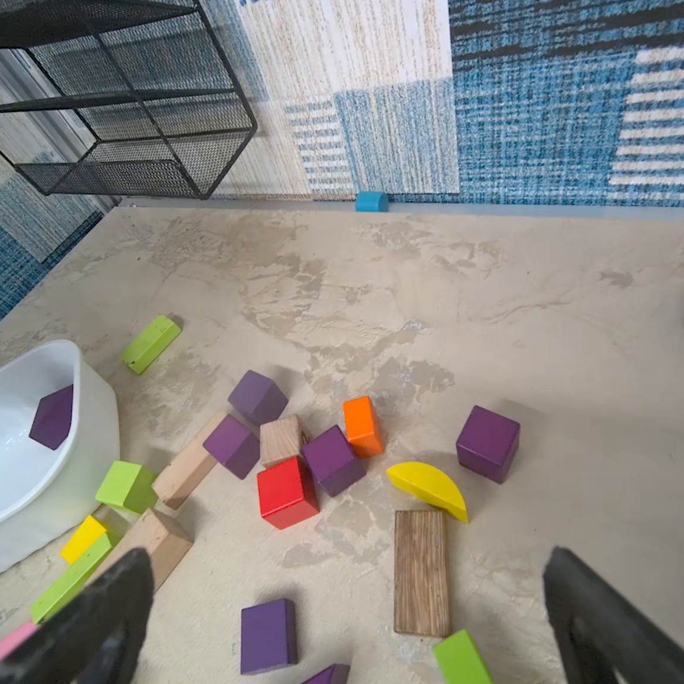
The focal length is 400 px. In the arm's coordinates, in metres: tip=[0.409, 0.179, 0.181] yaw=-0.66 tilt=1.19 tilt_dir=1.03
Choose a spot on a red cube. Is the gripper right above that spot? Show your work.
Red cube: pixel (287, 495)
Where the gripper would land: (430, 652)
Error right in the picture ≈ -0.082 m
Error up in the picture ≈ 0.079 m
Picture right, in the arm's axes = (cos(yaw), sin(yaw)) = (cos(-0.66), sin(-0.66)) = (0.790, -0.613)
Picture up, in the arm's axes = (-sin(yaw), cos(yaw)) = (0.613, 0.790)
Move = error right × picture right + error up × picture up = -0.082 × (0.790, -0.613) + 0.079 × (0.613, 0.790) = (-0.016, 0.113) m
Goal = tip + move = (0.409, 0.179) + (-0.016, 0.113) = (0.393, 0.292) m
Distance to move = √((-0.016)² + 0.113²) = 0.114 m
Lined up (within 0.02 m)? 0.114 ≥ 0.02, so no
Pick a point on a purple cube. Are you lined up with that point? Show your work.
Purple cube: pixel (488, 438)
Where the gripper would land: (430, 652)
Error right in the picture ≈ 0.048 m
Error up in the picture ≈ 0.098 m
Picture right, in the arm's axes = (cos(yaw), sin(yaw)) = (cos(-0.66), sin(-0.66)) = (0.790, -0.613)
Picture up, in the arm's axes = (-sin(yaw), cos(yaw)) = (0.613, 0.790)
Move = error right × picture right + error up × picture up = 0.048 × (0.790, -0.613) + 0.098 × (0.613, 0.790) = (0.098, 0.048) m
Goal = tip + move = (0.409, 0.179) + (0.098, 0.048) = (0.507, 0.227) m
Distance to move = √(0.098² + 0.048²) = 0.109 m
Lined up (within 0.02 m)? 0.109 ≥ 0.02, so no
